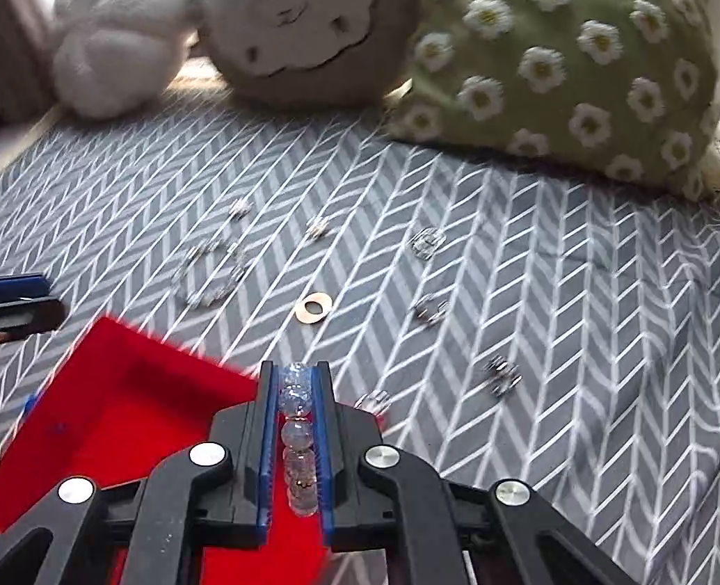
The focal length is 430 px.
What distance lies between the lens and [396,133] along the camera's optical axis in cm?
45.2

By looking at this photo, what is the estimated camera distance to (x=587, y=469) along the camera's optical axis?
9.30 inches

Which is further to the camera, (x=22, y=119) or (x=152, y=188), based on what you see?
(x=22, y=119)

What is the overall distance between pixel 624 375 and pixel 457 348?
0.13 meters

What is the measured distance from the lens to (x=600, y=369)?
27.9 cm

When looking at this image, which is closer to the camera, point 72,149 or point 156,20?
point 156,20

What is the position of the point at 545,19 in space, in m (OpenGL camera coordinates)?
(0.195, 0.258, -0.330)

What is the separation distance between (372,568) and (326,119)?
1.540 feet

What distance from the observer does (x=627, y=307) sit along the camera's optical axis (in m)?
0.31

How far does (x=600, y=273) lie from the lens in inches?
13.09

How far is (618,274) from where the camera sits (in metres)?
0.33

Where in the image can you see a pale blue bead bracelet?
(299, 444)

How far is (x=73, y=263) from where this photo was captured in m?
0.37

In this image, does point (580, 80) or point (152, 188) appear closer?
point (580, 80)

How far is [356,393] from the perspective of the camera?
28.3cm

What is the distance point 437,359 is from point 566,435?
10.7cm

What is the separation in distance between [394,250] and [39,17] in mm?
791

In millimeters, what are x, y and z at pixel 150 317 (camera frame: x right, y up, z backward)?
(-172, -23, -326)
